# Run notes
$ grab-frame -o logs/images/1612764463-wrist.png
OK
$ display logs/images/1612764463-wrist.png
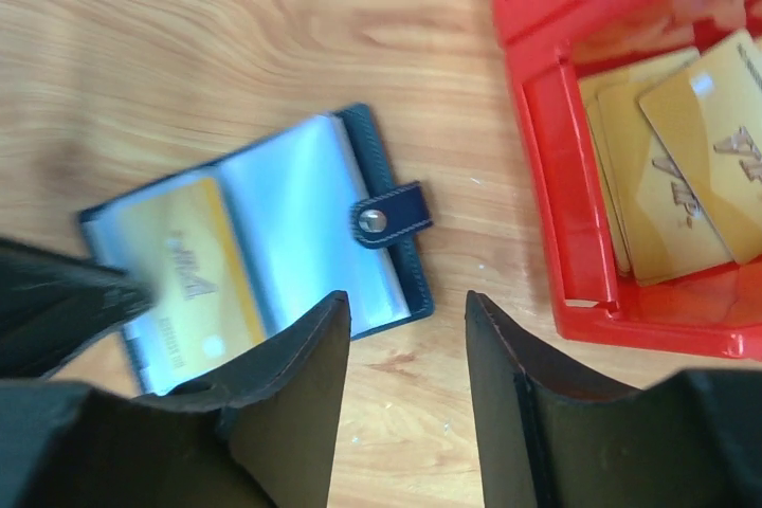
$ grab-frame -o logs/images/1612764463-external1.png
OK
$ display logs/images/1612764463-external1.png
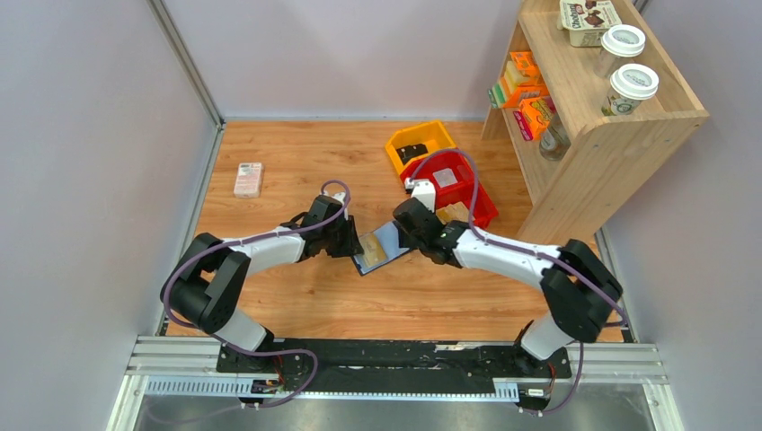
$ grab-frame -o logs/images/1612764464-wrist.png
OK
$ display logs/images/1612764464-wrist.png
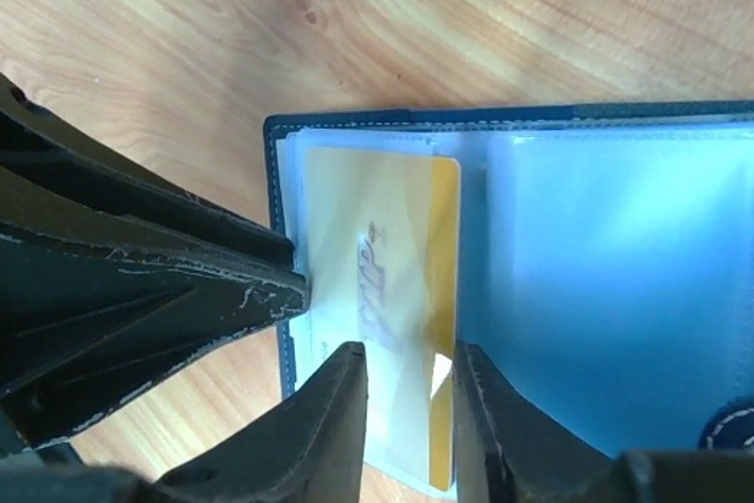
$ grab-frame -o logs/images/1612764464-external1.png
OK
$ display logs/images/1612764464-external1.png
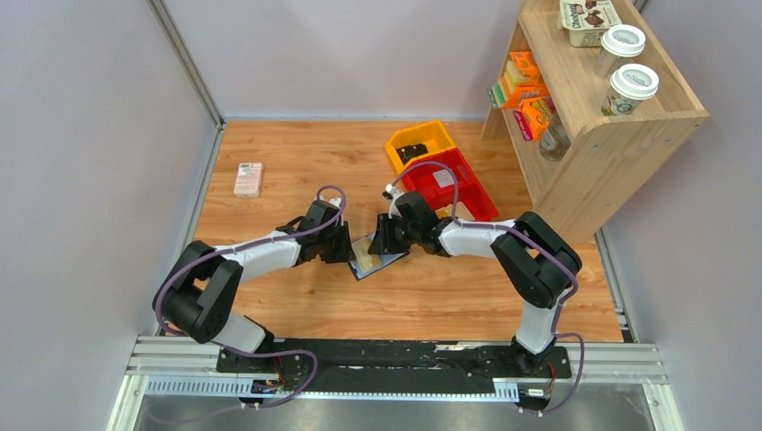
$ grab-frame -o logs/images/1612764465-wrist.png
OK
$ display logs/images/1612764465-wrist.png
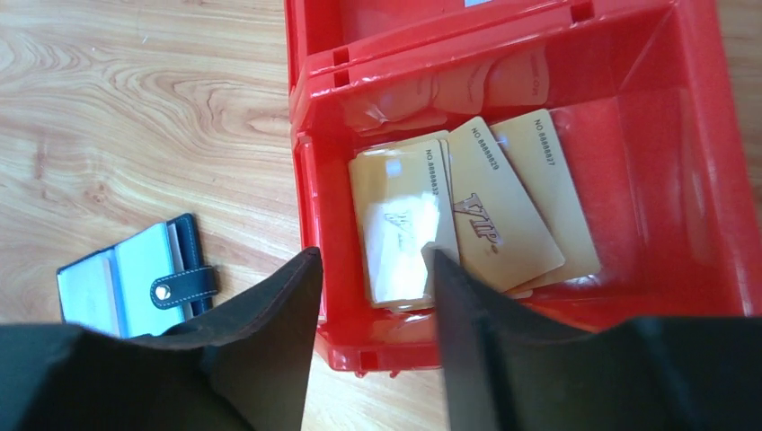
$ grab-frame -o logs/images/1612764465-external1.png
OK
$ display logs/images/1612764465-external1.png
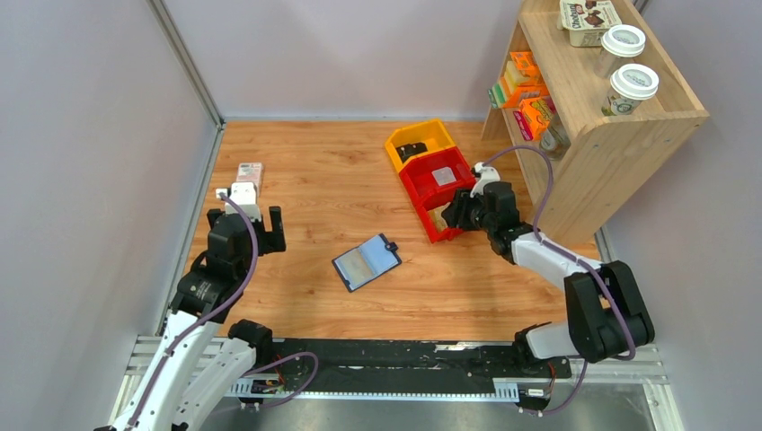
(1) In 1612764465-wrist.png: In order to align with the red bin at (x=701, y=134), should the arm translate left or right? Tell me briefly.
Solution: I'd say right.
